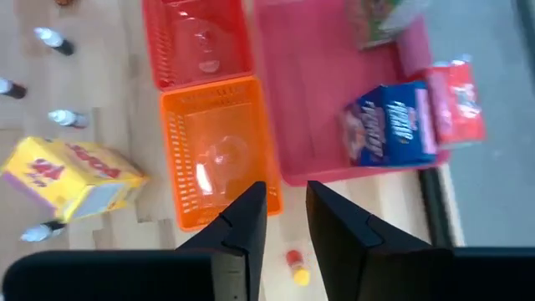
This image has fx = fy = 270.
Q1. In the wrist cam, what up/down offset separates the end effector's pointing axis from the pink tray at pixel x=316, y=71 (centimeters)? Reply in plain English.
A1. In the wrist view, the vertical jog that puts the tool tip in line with the pink tray at pixel x=316, y=71 is 2.7 cm up.

Q2. Where does the blue carton at pixel x=389, y=135 sit laterally compared with the fingertips (centimeters)? Reply in plain English.
A2. The TCP must translate sideways to align with the blue carton at pixel x=389, y=135, by 9.1 cm to the right.

Q3. What about the orange basket at pixel x=214, y=116, within 50 cm of the jaw tips?
A3. yes

Q4. Need the left-right offset of the pink tray at pixel x=316, y=71 wrt the fingertips. Answer in centimeters. Reply in plain English.
A4. The left/right displacement of the pink tray at pixel x=316, y=71 relative to the tool tip is 5.4 cm to the right.

